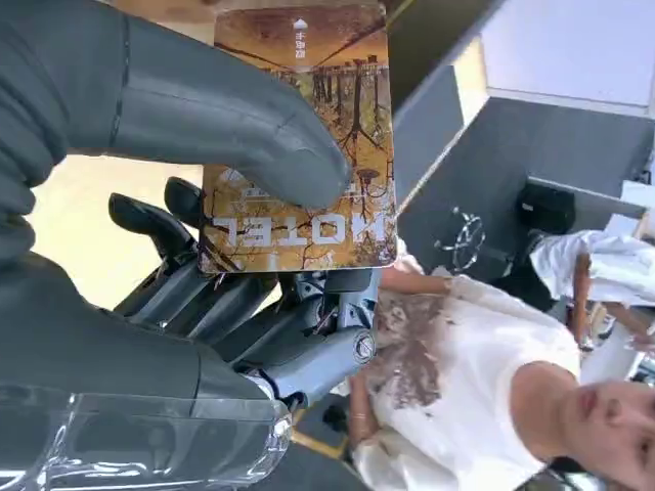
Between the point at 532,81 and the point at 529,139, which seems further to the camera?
the point at 529,139

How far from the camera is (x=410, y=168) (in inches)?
24.72

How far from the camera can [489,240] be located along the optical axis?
9.187ft

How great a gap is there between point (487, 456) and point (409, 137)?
527 mm

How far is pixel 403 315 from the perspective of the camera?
0.890m

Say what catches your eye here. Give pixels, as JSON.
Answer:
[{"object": "card", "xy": [359, 116]}]

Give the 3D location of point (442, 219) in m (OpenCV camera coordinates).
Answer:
(0.594, -0.135, 2.273)

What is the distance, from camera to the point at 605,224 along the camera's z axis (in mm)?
2672

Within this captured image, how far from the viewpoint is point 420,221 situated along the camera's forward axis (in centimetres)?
213.3

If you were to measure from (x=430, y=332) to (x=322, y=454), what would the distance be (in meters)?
1.806

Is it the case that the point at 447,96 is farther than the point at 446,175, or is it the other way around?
the point at 446,175

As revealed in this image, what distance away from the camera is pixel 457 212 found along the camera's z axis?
236.9 cm

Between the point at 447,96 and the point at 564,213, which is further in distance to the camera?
the point at 564,213

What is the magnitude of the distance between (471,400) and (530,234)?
107.76 inches

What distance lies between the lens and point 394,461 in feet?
2.512

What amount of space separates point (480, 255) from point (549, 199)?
0.607 metres

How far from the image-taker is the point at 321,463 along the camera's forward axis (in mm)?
2373

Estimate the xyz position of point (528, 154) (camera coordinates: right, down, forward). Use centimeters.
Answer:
(127.9, -57.7, 278.1)
